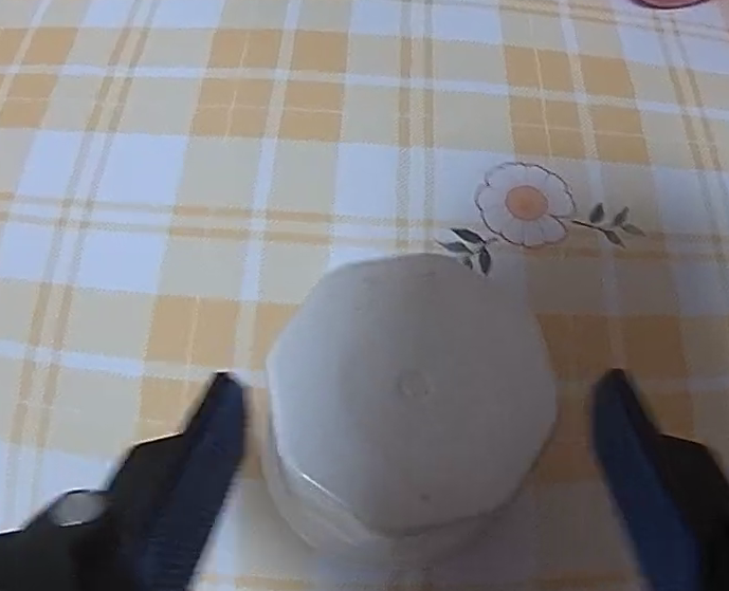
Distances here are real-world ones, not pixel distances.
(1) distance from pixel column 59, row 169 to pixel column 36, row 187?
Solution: I get 1 centimeter.
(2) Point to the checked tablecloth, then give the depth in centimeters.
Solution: column 210, row 102, 21 centimeters
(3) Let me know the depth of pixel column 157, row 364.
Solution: Close to 17 centimeters.
